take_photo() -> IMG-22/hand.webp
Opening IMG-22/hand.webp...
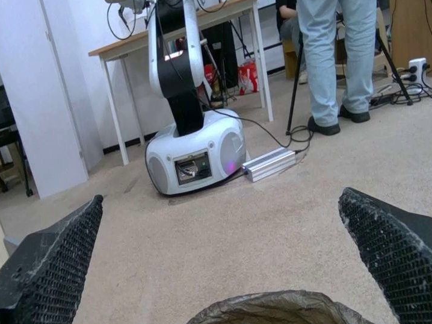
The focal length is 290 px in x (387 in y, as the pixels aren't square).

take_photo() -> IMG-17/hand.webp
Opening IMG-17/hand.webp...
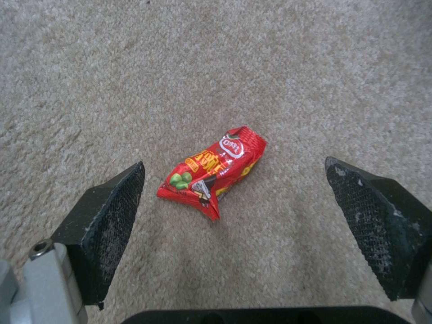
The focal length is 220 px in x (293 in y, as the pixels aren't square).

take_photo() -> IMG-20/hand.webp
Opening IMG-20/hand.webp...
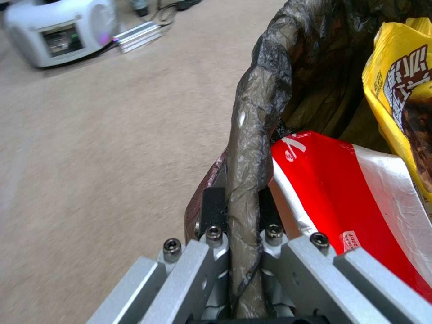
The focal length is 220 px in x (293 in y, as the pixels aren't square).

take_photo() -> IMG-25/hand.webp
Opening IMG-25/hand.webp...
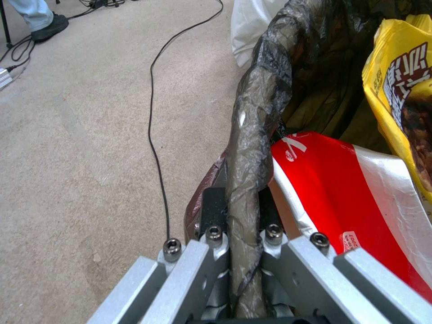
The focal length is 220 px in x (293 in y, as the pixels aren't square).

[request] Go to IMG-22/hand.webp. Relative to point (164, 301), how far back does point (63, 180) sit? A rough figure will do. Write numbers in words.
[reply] One hundred thirty centimetres
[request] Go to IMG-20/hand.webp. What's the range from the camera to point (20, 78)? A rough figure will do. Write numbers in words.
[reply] One hundred ten centimetres
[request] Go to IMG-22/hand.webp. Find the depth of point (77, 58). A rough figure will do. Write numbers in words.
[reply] Two hundred forty-five centimetres
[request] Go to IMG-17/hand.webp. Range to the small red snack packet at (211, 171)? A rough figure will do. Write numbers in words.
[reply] Sixteen centimetres
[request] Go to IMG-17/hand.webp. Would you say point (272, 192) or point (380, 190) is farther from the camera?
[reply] Point (272, 192)
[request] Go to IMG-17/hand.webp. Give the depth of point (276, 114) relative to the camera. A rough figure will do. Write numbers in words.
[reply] Eighteen centimetres
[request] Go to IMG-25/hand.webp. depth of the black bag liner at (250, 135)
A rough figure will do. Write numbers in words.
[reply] Twelve centimetres
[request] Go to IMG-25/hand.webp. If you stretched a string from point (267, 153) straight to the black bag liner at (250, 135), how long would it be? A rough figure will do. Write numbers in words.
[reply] One centimetre
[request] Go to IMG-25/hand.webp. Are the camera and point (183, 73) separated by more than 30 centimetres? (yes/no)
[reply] Yes
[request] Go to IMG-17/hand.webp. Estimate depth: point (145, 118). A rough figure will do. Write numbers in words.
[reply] Eighteen centimetres
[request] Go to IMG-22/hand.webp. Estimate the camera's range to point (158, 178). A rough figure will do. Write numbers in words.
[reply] One hundred forty-four centimetres
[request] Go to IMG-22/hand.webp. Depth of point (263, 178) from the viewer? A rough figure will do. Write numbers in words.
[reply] One hundred thirty-four centimetres
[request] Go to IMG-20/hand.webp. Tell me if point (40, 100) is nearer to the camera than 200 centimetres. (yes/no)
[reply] Yes
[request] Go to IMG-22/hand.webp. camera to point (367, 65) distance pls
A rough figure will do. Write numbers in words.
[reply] One hundred fifty-seven centimetres
